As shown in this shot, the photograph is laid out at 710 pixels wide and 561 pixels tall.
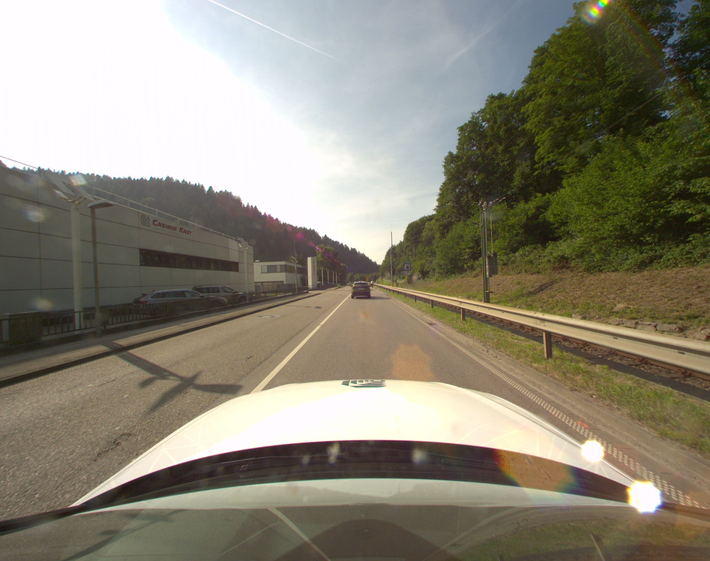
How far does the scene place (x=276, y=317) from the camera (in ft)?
37.8

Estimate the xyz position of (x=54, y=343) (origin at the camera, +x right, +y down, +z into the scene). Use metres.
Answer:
(-7.46, 1.54, 6.48)

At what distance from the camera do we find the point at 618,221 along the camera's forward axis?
13604mm

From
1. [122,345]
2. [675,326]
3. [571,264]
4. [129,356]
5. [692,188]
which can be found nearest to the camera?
[129,356]

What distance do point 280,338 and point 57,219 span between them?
612 inches

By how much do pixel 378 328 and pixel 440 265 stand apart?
130 ft

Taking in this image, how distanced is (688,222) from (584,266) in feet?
15.5

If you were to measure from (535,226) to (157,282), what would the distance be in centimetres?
3400

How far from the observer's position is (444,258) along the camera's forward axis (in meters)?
39.9

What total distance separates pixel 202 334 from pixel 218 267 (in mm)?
24399

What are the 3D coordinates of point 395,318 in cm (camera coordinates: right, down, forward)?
(147, 160, 1097)

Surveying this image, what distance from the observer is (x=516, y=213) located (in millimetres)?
26098

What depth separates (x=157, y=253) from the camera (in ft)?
67.8

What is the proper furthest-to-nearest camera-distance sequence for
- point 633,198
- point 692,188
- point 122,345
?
point 633,198
point 692,188
point 122,345

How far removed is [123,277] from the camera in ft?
57.6

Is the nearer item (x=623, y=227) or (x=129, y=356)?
(x=129, y=356)

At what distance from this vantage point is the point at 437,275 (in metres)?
49.3

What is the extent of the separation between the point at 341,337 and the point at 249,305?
11884 millimetres

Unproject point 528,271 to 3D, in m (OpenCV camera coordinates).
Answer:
(14.76, -0.69, 23.29)

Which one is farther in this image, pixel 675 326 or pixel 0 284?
pixel 0 284

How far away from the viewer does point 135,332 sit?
807cm

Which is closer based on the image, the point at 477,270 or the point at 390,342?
the point at 390,342

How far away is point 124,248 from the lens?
17.7 m
